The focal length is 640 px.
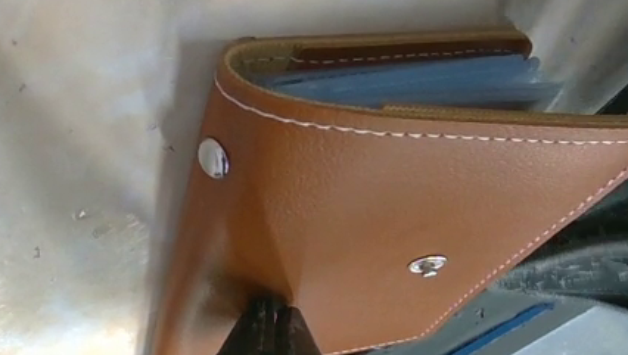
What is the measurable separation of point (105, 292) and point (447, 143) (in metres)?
0.07

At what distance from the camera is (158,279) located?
13.5cm

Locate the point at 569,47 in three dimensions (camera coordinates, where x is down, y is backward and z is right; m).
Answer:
(-0.029, -0.152, 0.058)

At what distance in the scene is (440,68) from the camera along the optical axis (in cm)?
11.6

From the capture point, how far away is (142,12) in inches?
3.42

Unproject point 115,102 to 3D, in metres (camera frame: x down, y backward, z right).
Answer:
(-0.011, -0.095, -0.030)

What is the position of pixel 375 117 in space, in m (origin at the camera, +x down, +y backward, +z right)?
(-0.009, -0.095, 0.009)

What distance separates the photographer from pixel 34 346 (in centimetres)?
13.0

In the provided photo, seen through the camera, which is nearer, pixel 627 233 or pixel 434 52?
pixel 434 52

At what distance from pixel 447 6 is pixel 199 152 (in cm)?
5.2

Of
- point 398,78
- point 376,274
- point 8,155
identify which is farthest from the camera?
point 376,274

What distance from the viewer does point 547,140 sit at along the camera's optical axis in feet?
0.35

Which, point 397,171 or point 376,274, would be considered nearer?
point 397,171

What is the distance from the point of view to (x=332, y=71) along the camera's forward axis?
4.21 inches

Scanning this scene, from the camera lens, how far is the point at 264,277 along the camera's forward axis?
0.13m

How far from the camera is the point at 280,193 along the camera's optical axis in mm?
107

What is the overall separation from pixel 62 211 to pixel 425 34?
0.07 metres

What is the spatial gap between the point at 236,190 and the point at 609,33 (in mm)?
101

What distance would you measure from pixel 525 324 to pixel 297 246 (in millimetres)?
232

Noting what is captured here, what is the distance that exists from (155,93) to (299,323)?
5.4 centimetres

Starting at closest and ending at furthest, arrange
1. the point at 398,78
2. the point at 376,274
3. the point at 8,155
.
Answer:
the point at 8,155
the point at 398,78
the point at 376,274

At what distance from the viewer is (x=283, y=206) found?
0.361 feet
